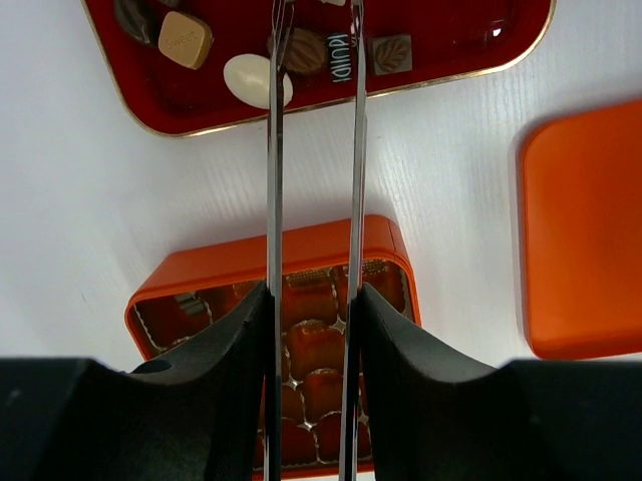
For this frame, decide whether the end effector is aligned with the tray at (451, 59) to within 36 millimetres.
A. No B. Yes
Answer:
A. No
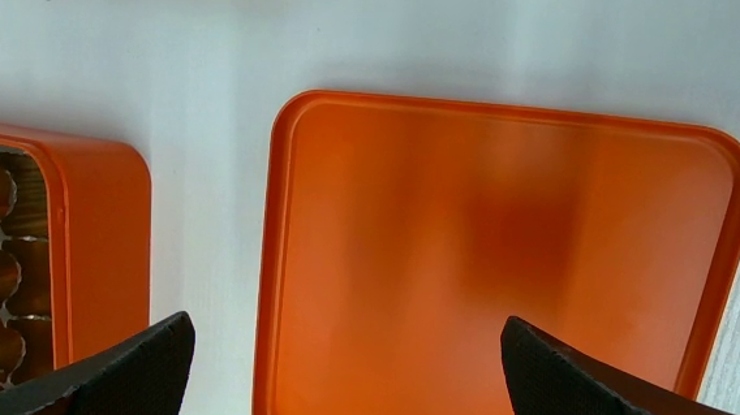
For this frame, decide whether the end effector is aligned with the flat orange lid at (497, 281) to within 30 millimetres.
A. No B. Yes
Answer:
A. No
